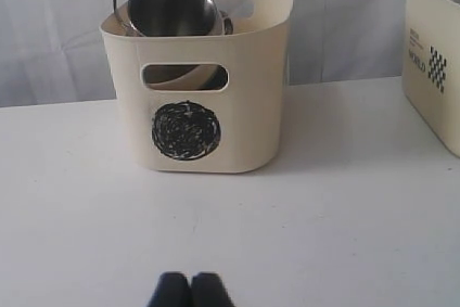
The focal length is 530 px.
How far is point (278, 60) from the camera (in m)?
0.471
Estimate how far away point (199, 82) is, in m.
0.476
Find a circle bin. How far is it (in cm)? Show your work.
Pixel: (224, 130)
Edges: (112, 74), (283, 74)
Size in pixels = 283 - 112 = 171 px
True size: about 15.7 cm
Depth = focal length * true size / size in pixels = 530 * 15.7 / 171 = 48.7 cm
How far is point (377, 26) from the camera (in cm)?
74.3
